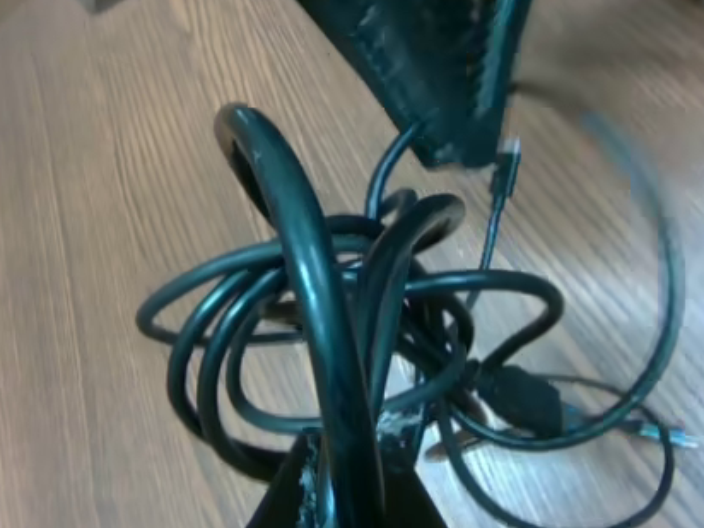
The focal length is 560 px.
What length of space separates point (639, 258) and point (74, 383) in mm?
474

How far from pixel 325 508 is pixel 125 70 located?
62.5 centimetres

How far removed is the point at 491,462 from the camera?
34.1 centimetres

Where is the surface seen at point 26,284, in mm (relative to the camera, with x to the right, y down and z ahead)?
(-334, 21, 572)

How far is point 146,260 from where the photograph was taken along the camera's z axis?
1.668ft

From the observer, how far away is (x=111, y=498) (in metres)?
0.456

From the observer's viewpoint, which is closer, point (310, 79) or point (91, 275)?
point (310, 79)

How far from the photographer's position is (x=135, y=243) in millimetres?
520

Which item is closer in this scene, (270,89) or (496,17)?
(496,17)

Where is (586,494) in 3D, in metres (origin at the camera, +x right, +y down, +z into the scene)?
(0.134, 0.131, 0.315)

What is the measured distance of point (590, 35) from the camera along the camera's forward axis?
1.252ft

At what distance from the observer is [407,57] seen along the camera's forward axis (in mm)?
150

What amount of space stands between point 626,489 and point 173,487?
0.320 meters

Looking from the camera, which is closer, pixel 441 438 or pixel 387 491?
pixel 387 491

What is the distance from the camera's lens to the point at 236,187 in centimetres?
48.5

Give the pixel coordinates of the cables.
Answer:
[325,287]

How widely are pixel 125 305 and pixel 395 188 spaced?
0.887ft

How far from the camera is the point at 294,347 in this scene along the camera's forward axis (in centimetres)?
41.9
